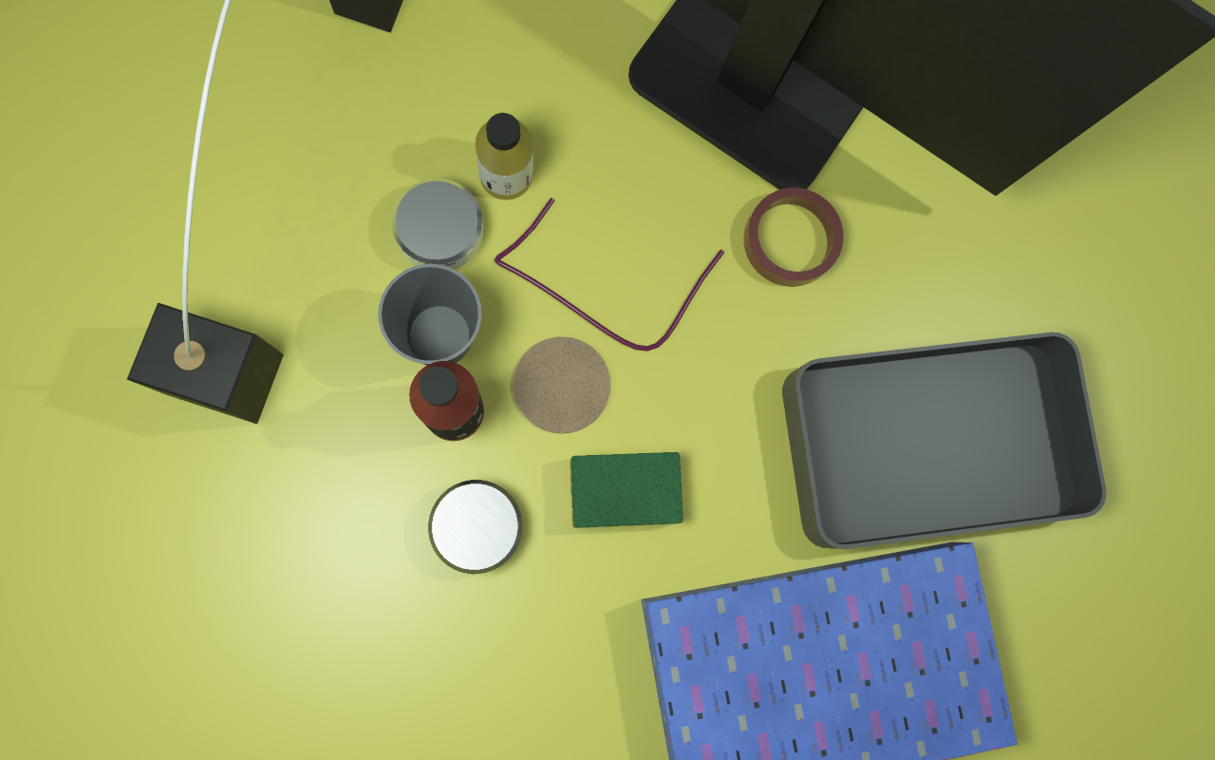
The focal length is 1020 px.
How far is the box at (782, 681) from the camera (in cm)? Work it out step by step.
Physical size ≈ 31.1 cm
Opposite edges: (659, 704), (994, 642)
Size in the image = √((994 - 659)² + (704 - 642)²) = 341 px
Depth = focal length × physical size / size in the image = 1020 × 31.1 / 341 = 93.0 cm
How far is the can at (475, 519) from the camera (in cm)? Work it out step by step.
Physical size ≈ 8.3 cm
Opposite edges: (475, 480), (475, 573)
Size in the image = 573 - 480 = 93 px
Depth = focal length × physical size / size in the image = 1020 × 8.3 / 93 = 91.0 cm
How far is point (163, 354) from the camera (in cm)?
85.8
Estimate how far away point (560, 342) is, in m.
0.985
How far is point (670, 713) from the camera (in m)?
0.895
